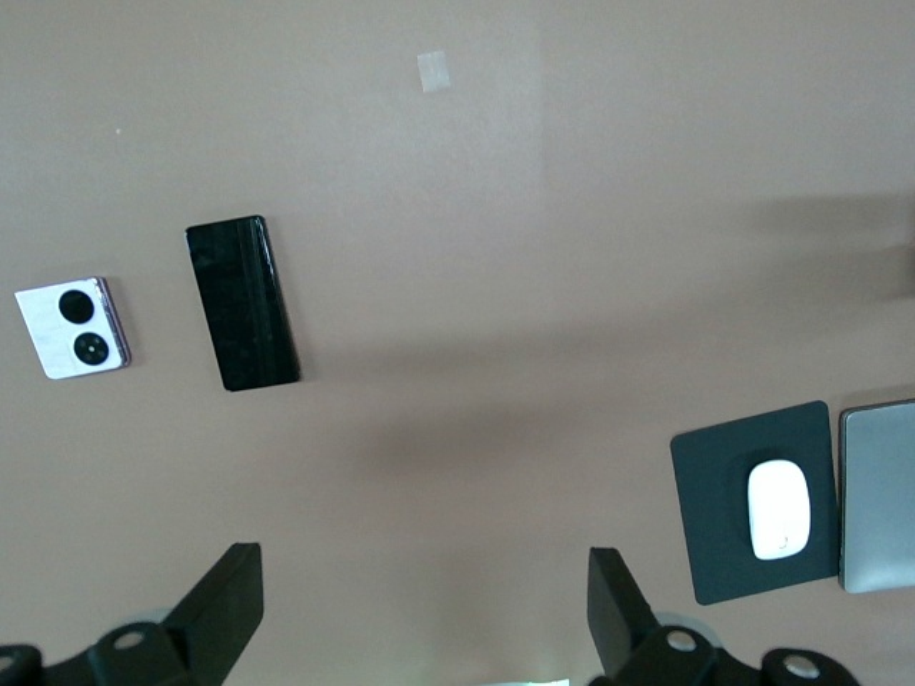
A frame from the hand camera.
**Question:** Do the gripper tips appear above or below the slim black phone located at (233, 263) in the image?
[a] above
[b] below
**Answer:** b

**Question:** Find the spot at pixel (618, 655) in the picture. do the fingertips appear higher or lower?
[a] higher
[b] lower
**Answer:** a

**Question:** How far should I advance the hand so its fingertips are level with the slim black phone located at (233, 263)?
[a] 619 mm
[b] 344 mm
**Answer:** b

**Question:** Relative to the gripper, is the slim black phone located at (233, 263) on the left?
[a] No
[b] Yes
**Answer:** b

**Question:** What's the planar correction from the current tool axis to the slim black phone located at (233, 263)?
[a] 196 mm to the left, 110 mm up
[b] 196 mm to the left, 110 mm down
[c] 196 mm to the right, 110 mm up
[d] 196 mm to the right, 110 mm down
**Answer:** a

